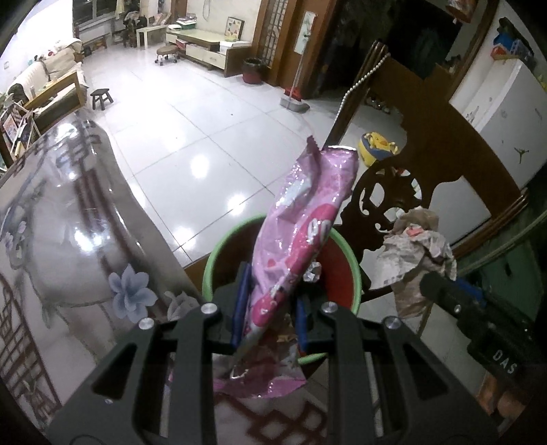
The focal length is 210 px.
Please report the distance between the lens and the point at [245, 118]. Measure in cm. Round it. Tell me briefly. Looking through the camera, the point at [245, 118] is about 161 centimeters away.
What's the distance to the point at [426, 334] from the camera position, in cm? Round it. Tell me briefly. The point at [426, 334] is at a depth of 92 centimeters.
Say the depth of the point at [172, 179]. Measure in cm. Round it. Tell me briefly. The distance between the lens and the point at [172, 179] is 116 centimeters.
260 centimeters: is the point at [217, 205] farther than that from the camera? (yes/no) No.
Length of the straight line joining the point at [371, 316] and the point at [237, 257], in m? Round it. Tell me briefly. From the point at [371, 316] to the point at [237, 257] it is 1.00 meters.
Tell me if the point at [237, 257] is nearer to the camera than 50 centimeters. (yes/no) Yes.
